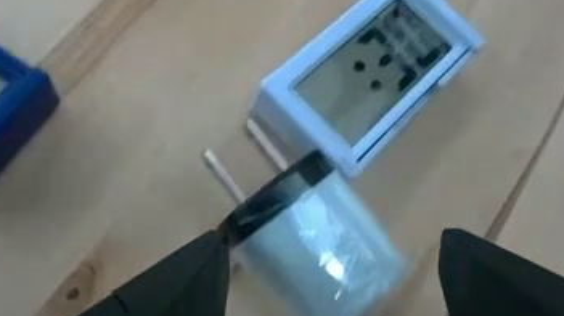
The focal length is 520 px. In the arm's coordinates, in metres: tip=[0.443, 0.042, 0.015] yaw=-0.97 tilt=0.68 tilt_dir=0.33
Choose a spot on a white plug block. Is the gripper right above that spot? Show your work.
White plug block: at (318, 249)
Going straight down, the gripper lands at: (338, 248)
Offset right in the image ~ -0.004 m
Offset up in the image ~ -0.001 m
Image right, in the arm's axes = (cos(yaw), sin(yaw)) = (cos(-0.97), sin(-0.97)) = (0.565, -0.825)
Image up, in the arm's axes = (-sin(yaw), cos(yaw)) = (0.825, 0.565)
Move = offset right * image right + offset up * image up = -0.004 * (0.565, -0.825) + (-0.001) * (0.825, 0.565) = (-0.003, 0.003) m
Goal = tip + move = (0.443, 0.042) + (-0.003, 0.003) = (0.440, 0.045) m
Length of the move = sqrt((-0.003)**2 + 0.003**2) = 0.004 m
Lined up (within 0.02 m)? 0.004 < 0.02, so yes
